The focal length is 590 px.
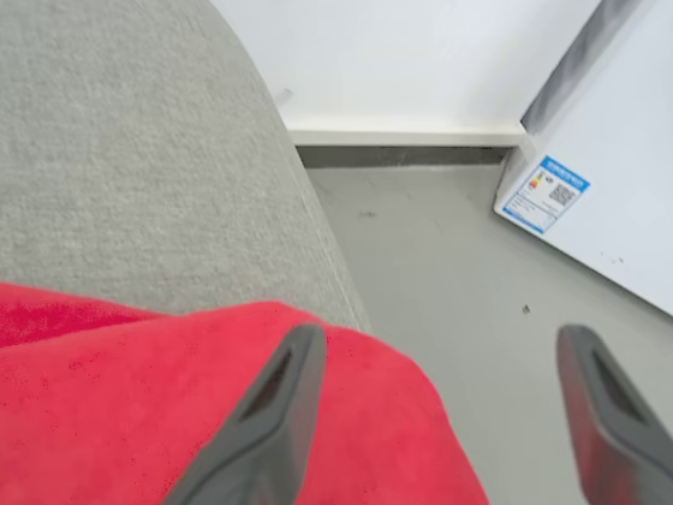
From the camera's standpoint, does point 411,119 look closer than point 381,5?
No

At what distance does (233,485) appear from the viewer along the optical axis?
76 millimetres

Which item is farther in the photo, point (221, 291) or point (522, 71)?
point (522, 71)

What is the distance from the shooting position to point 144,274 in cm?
18.7

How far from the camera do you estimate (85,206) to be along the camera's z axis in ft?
0.641

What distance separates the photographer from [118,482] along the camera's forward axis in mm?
134

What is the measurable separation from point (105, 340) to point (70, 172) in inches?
2.90

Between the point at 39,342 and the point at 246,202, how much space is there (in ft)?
0.310

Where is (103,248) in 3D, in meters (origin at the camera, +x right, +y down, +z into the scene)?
(-0.069, -0.001, 0.188)

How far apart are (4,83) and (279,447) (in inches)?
7.28

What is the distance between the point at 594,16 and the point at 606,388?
2.270 ft

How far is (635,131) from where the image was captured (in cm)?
63.9

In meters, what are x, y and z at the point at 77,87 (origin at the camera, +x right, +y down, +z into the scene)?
(-0.090, -0.057, 0.226)

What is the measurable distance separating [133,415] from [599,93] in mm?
634

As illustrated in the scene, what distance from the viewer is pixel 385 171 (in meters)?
0.784

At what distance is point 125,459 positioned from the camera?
137 millimetres

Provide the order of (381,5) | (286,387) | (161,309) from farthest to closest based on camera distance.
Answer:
(381,5)
(161,309)
(286,387)

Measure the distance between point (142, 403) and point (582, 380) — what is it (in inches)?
4.16

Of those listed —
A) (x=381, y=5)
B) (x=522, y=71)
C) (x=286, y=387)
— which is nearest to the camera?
(x=286, y=387)

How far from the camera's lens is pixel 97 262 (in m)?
0.184

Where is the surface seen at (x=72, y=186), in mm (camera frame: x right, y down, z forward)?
(-81, -20, 199)

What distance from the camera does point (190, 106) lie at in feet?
0.809

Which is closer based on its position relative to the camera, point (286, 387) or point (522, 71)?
point (286, 387)
